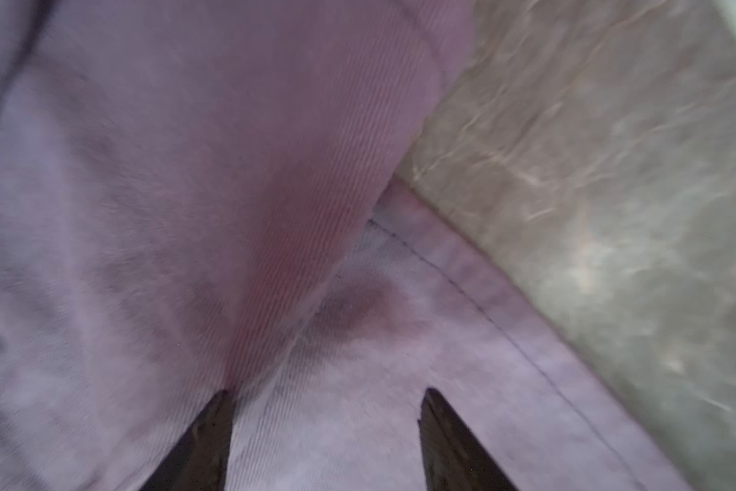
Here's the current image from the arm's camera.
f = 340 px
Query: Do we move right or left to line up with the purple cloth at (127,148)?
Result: Left.
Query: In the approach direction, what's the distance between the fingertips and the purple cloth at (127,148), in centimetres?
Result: 4.7 centimeters.
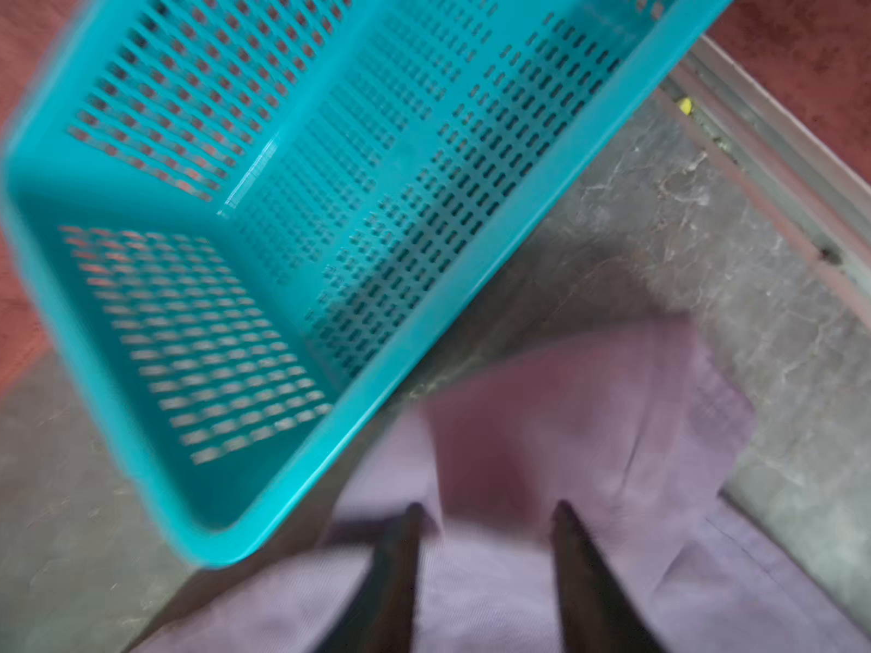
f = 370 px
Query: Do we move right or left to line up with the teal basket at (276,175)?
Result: Left.
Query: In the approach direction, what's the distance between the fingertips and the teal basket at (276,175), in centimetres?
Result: 23.7 centimeters.
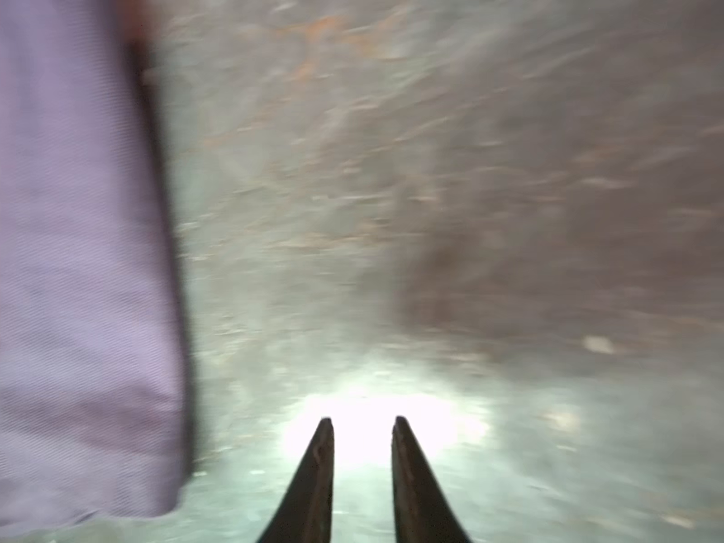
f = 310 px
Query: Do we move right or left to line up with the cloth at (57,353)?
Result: Left.
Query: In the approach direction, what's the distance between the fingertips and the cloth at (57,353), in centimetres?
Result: 7.1 centimeters.
